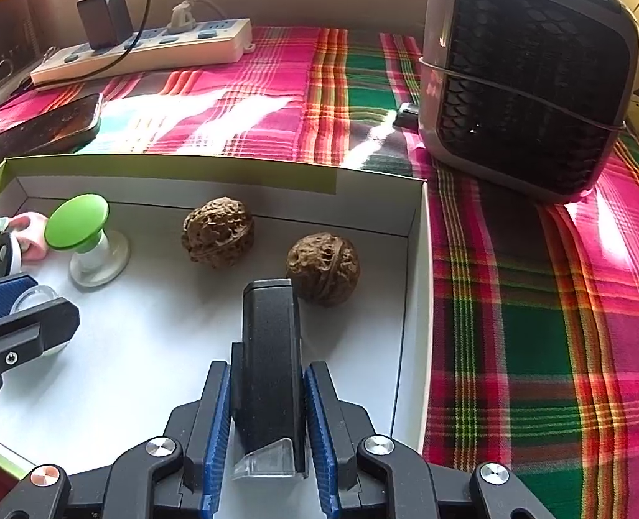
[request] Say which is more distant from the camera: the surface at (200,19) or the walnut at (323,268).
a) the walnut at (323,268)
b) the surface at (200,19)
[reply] b)
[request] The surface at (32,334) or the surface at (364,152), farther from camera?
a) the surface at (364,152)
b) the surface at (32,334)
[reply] a)
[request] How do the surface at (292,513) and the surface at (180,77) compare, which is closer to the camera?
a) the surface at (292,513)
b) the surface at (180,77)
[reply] a)
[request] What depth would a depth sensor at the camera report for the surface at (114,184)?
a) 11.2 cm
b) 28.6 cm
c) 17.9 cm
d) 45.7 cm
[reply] c)
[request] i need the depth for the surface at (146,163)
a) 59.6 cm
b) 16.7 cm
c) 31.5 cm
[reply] b)
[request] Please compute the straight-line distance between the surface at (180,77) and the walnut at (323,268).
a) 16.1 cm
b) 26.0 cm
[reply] b)
